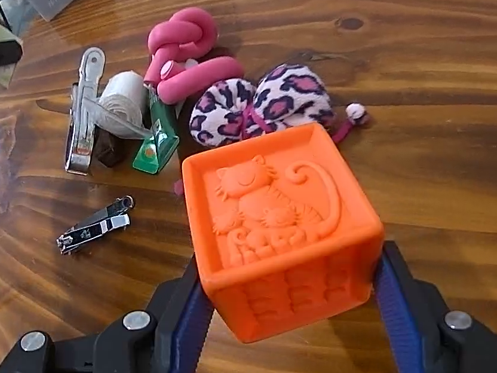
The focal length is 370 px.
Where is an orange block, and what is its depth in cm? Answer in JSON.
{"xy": [285, 226], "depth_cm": 10.3}
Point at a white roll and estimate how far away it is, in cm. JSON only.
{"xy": [122, 97], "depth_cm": 24.3}
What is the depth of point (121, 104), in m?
0.245
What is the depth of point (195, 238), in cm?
10.2
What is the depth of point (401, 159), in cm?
21.4
